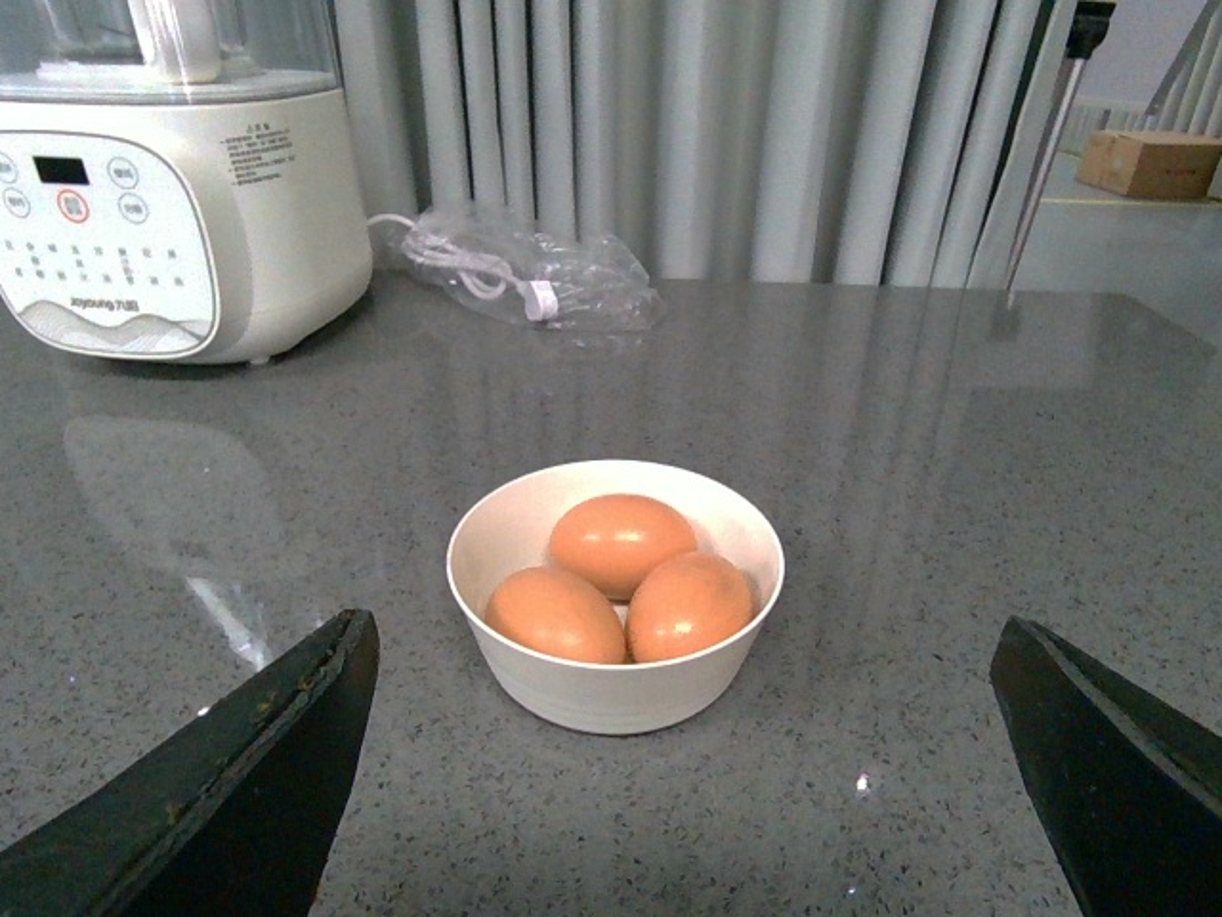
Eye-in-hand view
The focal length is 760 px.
(1) Suppose one were moved onto the camera's line of sight to the other, both keeping their distances. Which of the egg at <694, 600> or the white appliance at <184, 214> would be blocked?
[A] the egg [B] the white appliance
Solution: [B]
(2) Starting above the white appliance at <184, 214>, does the gripper need to move right in the image to reach the egg at <694, 600>?
[A] no [B] yes
Solution: [B]
(3) Cropping in from just one edge, from which edge, top or bottom, would the egg at <694, 600> survive longer than the white appliance at <184, 214>?
[A] top [B] bottom
Solution: [A]
(4) If the arm picks up the egg at <694, 600> and sets it down on the white appliance at <184, 214>, is its sideways motion in the image leftward?
[A] no [B] yes
Solution: [B]
(5) If a camera's view just spans the egg at <694, 600>, would the white bowl at <499, 539> at that same distance fit inside it too?
[A] yes [B] no
Solution: [B]
(6) If the white bowl at <499, 539> and the egg at <694, 600> were each laid flat in a case, which would need the longer case, the white bowl at <499, 539> or the egg at <694, 600>?
[A] the white bowl [B] the egg
Solution: [A]
